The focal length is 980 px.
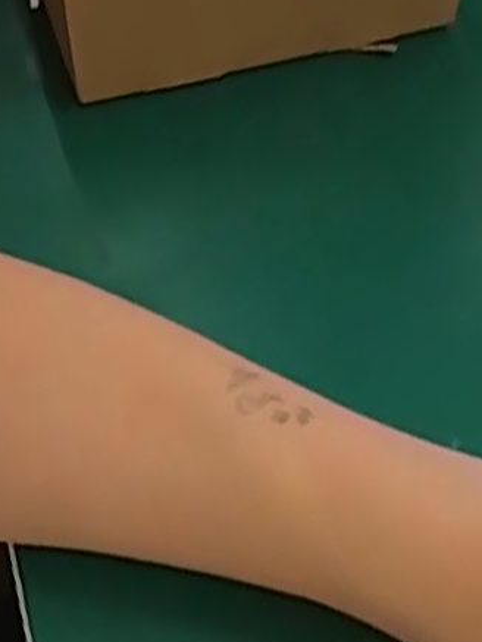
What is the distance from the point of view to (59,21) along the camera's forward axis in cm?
37.1

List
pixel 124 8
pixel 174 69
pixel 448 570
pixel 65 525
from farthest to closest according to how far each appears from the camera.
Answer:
pixel 174 69 → pixel 124 8 → pixel 65 525 → pixel 448 570

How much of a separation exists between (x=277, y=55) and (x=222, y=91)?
29mm

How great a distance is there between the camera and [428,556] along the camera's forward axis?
0.249 m

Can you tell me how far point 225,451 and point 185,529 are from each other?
0.028 metres

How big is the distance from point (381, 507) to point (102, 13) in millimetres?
223

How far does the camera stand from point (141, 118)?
424 mm

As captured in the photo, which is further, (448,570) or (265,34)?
(265,34)

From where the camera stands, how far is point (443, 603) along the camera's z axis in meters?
0.247

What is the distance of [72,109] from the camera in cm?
41.1

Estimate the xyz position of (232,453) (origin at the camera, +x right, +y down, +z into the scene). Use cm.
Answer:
(-0.2, 3.5, 26.3)

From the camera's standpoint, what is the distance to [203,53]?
41.2 centimetres

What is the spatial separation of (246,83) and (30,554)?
0.764 feet

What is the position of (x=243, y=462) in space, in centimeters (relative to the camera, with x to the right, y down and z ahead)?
(0.0, 3.7, 26.3)

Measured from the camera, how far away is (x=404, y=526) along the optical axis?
9.94 inches

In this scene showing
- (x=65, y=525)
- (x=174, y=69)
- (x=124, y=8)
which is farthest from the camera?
(x=174, y=69)

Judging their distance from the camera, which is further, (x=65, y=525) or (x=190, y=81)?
(x=190, y=81)

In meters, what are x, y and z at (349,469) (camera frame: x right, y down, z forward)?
(0.028, 0.038, 0.258)

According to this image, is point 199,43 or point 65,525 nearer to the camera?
point 65,525

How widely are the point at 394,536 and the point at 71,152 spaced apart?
23.8 centimetres

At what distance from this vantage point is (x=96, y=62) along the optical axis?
0.393m

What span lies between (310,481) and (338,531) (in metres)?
0.014

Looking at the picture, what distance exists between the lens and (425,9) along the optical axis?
0.425 metres
